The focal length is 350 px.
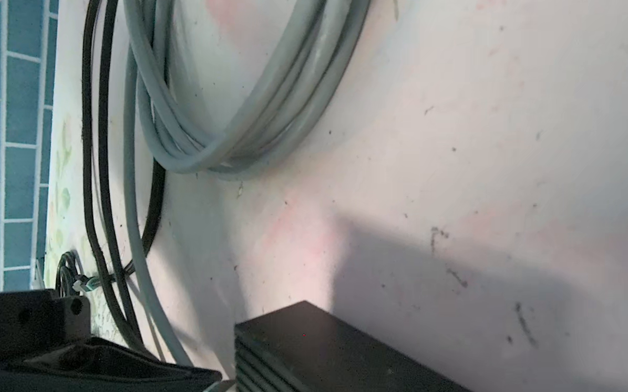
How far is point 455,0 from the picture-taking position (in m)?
0.09

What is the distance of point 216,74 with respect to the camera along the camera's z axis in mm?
194

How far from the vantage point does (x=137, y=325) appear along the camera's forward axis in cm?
28.9

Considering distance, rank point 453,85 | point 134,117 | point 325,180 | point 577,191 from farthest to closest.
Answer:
point 134,117
point 325,180
point 453,85
point 577,191

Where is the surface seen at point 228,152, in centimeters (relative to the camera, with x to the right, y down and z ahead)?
(-3.3, -1.6, 15.1)

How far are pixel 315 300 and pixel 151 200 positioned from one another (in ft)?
0.54

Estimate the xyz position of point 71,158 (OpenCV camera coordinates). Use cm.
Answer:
(-28.6, -4.0, 47.5)

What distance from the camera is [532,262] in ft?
0.25

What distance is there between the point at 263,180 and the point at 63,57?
1.520 ft

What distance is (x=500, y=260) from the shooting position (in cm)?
8.3

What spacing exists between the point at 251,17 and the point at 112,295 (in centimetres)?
25.6

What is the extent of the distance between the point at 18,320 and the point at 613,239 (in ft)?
0.67

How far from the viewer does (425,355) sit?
0.10 meters

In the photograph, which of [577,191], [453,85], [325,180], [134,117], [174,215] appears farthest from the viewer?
[134,117]

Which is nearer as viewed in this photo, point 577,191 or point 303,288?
point 577,191

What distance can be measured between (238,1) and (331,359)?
0.16 metres

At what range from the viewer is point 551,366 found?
73 mm

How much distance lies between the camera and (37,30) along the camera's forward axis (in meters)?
0.57

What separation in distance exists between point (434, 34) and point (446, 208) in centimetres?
4.6

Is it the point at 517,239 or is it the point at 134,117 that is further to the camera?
the point at 134,117

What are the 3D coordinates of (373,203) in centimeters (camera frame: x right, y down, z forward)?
(2.0, 0.3, 11.3)

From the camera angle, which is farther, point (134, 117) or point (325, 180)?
point (134, 117)

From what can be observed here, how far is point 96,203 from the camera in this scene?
385 mm
